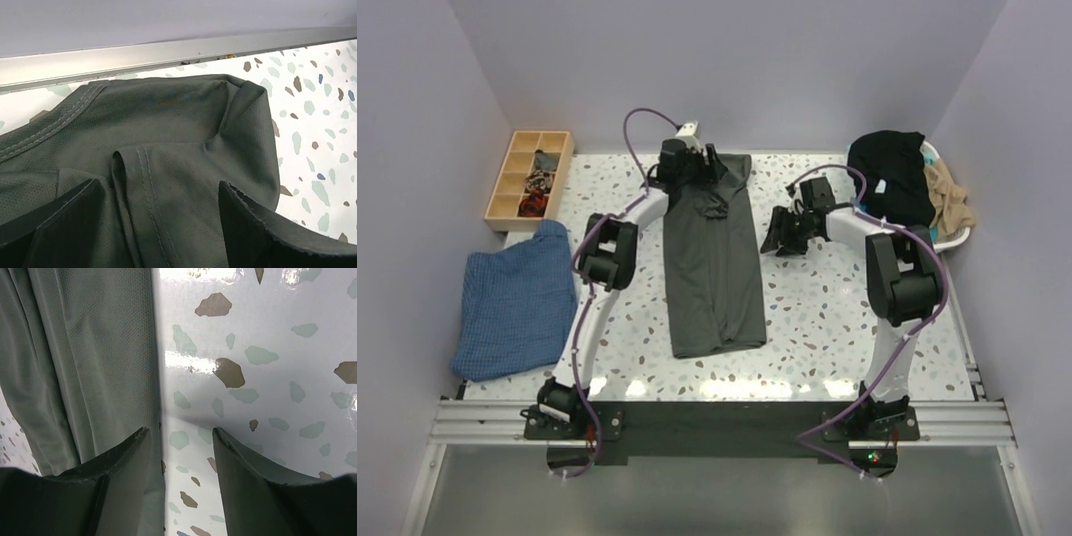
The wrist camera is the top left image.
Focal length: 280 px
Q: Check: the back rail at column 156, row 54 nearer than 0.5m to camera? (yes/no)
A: yes
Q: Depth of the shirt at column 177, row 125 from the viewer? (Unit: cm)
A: 19.6cm
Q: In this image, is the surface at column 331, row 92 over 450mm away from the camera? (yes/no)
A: no
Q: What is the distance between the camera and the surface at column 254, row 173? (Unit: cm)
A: 18.7cm
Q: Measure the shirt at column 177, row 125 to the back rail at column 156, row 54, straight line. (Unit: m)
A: 0.073m
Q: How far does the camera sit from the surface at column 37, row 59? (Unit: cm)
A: 18.6cm
